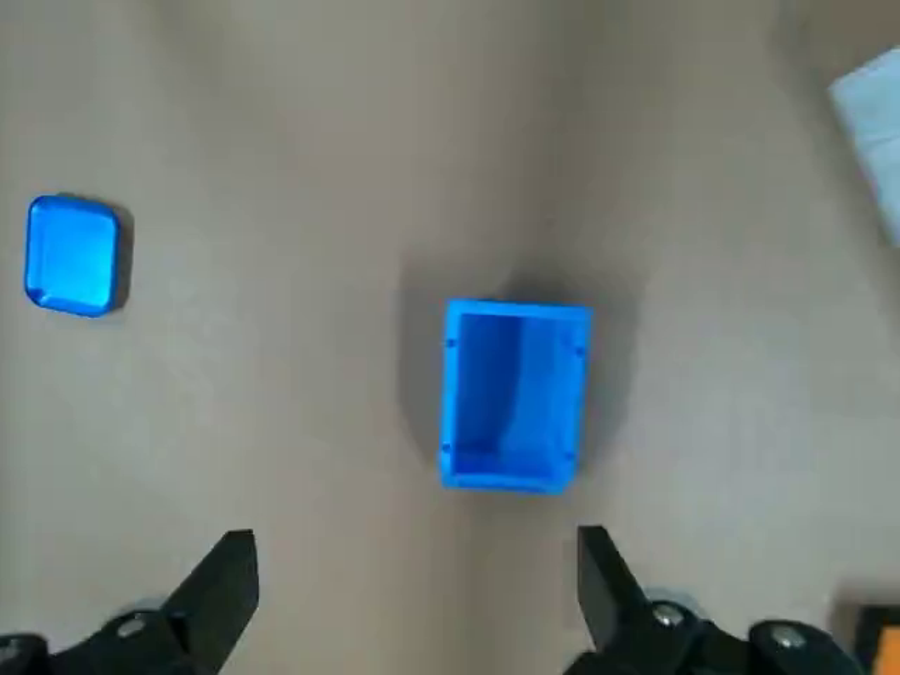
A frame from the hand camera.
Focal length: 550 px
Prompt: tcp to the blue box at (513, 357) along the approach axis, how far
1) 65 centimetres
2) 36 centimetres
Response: 2)

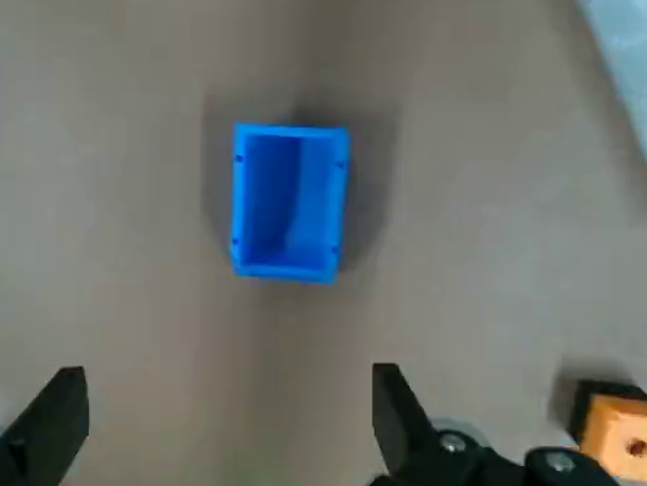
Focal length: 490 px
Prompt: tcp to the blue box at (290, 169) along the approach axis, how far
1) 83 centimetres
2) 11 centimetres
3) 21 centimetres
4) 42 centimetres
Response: 4)

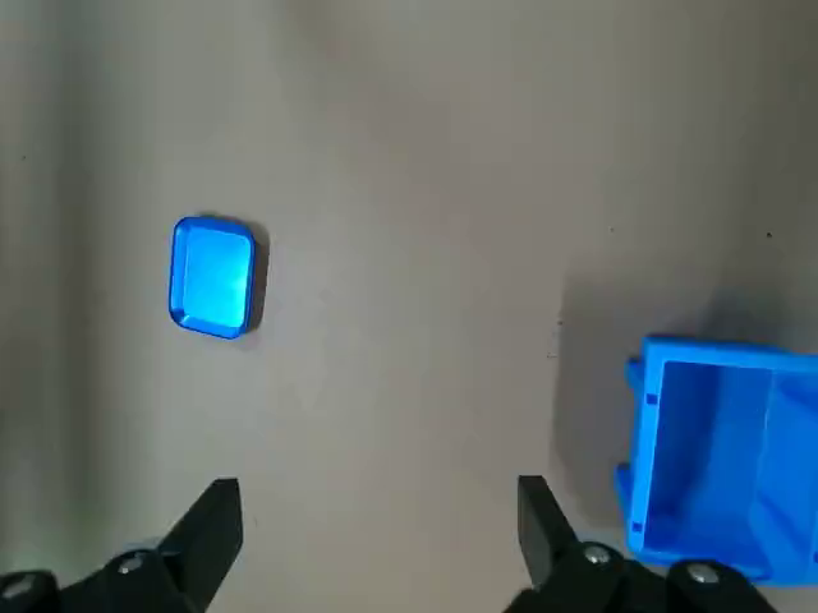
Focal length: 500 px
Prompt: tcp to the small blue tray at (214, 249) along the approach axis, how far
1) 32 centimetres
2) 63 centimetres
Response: 1)

